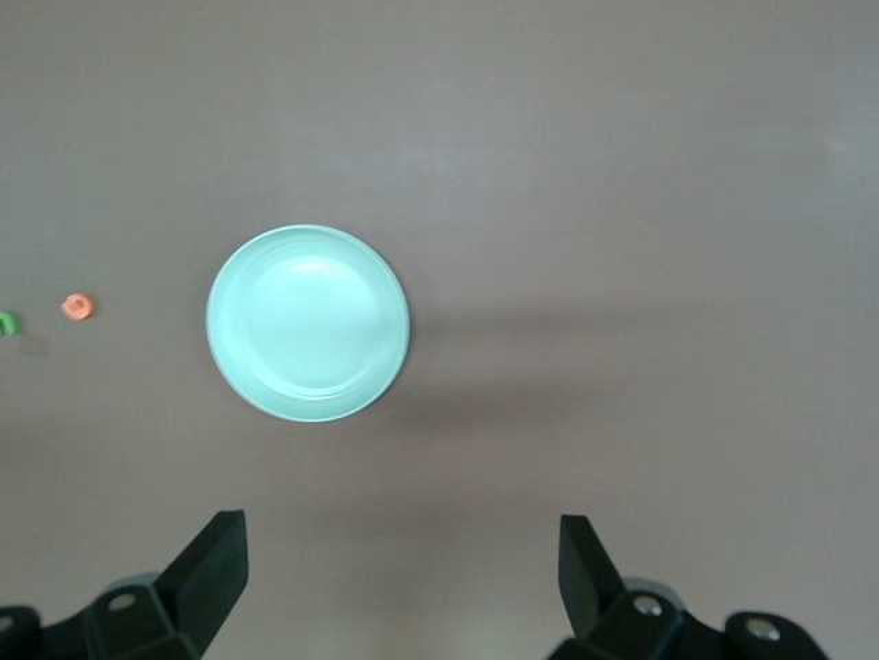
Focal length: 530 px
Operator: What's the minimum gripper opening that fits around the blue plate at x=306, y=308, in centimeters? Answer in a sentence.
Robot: To fit around the blue plate at x=306, y=308, the fingers should spread 20.1 centimeters.
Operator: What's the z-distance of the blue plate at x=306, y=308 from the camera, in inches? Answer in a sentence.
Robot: The range from the camera to the blue plate at x=306, y=308 is 21.4 inches.
